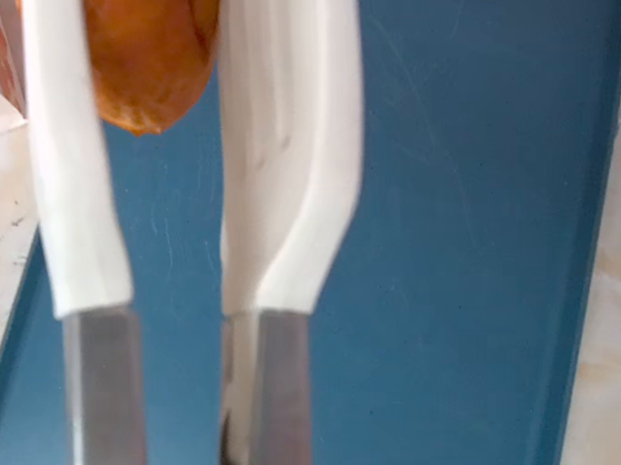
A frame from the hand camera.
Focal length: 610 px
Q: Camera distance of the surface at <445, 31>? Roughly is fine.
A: 347 millimeters.
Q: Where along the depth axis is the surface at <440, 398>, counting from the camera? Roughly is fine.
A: 320 millimeters.
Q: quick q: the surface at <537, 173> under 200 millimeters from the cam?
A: No.
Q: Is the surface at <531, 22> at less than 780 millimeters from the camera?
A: Yes.
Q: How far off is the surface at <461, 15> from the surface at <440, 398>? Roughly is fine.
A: 187 millimeters.
